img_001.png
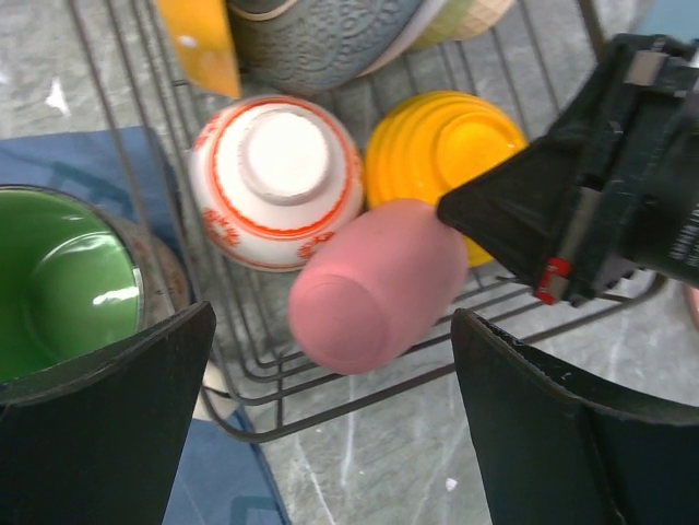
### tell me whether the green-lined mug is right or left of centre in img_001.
Left

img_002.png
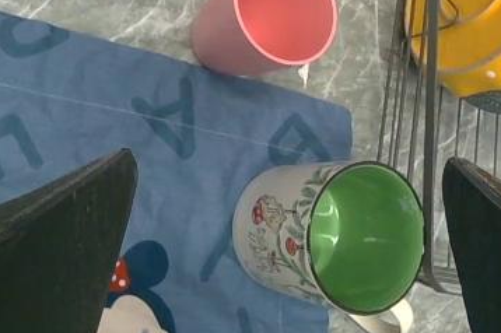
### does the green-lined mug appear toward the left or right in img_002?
Right

